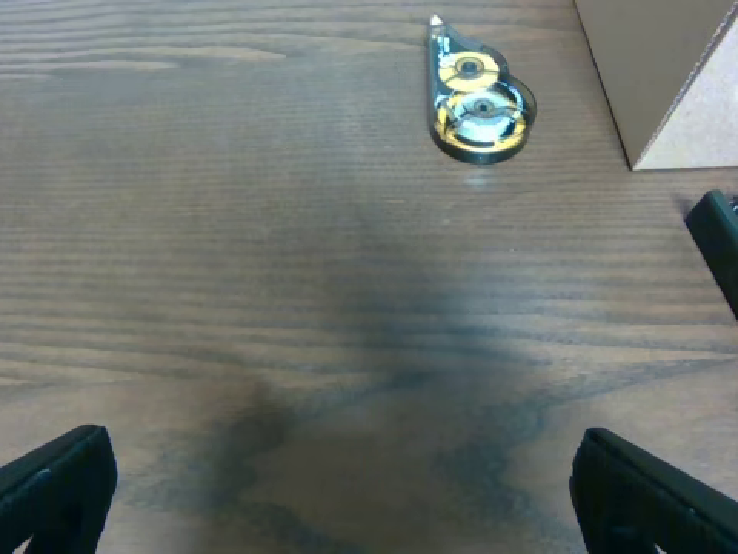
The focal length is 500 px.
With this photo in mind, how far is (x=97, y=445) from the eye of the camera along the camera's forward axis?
8.9 centimetres

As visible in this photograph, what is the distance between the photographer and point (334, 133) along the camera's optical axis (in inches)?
9.54

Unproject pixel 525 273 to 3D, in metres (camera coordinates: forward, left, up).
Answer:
(0.203, -0.062, 0.002)

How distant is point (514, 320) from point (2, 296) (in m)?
0.214

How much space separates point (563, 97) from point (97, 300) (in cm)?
23.4

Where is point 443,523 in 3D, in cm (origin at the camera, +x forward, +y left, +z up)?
(16.0, -2.4, -7.9)

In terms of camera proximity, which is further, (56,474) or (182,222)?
(182,222)

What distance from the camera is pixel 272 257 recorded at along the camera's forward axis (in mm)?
210

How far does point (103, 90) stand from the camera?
0.265 meters

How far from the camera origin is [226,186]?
0.228m

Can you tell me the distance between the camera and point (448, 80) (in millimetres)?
236

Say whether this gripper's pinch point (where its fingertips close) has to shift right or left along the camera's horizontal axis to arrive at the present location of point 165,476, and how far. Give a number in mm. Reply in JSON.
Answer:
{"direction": "left", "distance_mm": 64}

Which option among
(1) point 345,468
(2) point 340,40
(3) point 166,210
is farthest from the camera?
(2) point 340,40

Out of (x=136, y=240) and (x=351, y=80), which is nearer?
(x=136, y=240)

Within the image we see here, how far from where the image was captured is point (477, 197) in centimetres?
22.1

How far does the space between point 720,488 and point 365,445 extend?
0.114 metres

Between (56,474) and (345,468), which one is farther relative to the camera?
(345,468)

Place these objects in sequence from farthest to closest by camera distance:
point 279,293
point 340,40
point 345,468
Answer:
point 340,40, point 279,293, point 345,468

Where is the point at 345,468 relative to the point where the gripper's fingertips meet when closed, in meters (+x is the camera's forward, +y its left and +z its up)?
(0.074, 0.002, -0.031)

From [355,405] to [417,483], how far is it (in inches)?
1.31

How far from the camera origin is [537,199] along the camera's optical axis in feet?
0.721

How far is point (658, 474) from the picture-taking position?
75mm

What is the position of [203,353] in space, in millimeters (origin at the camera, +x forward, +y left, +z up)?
(190, 64, -29)

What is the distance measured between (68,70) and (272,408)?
0.771 feet

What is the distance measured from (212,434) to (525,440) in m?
0.109

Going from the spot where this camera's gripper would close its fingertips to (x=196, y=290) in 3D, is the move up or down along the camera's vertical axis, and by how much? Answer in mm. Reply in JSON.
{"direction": "up", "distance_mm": 28}

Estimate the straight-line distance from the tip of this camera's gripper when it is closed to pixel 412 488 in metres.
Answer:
0.082
